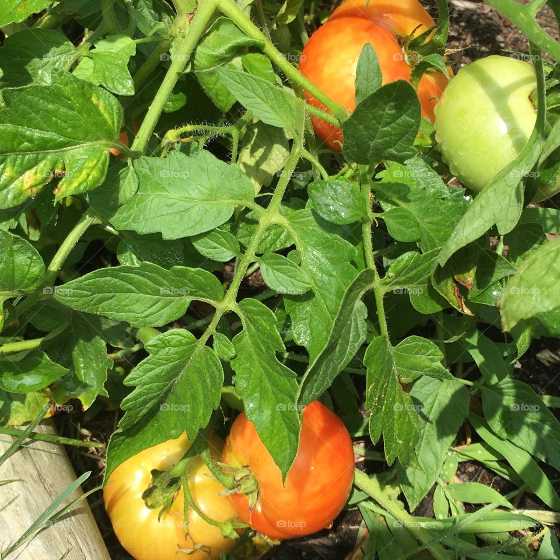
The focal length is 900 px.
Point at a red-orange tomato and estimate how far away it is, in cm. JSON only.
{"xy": [303, 479], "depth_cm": 49.3}
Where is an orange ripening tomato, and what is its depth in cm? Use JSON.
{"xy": [342, 64], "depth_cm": 48.0}
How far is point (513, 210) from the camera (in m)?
0.39
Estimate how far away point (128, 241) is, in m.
0.46
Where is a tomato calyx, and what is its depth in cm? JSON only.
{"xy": [234, 478], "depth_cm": 49.7}
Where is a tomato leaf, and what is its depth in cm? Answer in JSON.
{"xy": [266, 382], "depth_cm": 41.8}
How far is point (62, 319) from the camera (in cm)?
49.0
